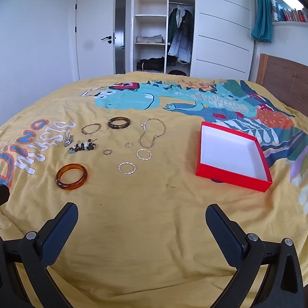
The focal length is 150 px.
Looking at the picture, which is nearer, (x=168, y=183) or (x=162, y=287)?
(x=162, y=287)

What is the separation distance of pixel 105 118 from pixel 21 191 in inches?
14.80

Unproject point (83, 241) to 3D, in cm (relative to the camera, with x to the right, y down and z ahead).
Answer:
(-11.0, 14.0, 19.0)

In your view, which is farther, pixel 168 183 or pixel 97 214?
pixel 168 183

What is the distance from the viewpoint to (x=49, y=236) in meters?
0.06

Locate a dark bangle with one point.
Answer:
(119, 122)

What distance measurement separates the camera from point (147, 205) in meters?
0.27

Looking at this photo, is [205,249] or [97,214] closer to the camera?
[205,249]

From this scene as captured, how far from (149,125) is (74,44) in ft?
7.87

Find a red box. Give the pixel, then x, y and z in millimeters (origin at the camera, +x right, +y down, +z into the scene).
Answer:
(232, 176), at (177, 48, 301)

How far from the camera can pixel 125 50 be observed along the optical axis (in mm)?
1719

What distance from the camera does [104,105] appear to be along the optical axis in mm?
617

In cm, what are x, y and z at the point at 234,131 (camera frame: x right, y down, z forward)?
(26.6, -7.6, 44.3)

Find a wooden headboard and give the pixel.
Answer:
[297,80]

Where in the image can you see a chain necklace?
(152, 132)

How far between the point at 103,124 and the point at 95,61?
1.89 m

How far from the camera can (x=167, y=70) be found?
1657 millimetres

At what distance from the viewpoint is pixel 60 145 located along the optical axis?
0.38 metres

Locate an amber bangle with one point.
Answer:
(71, 176)

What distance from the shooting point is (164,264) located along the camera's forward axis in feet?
0.60

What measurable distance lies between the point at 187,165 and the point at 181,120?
0.23m

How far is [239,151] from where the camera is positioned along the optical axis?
41.6 centimetres
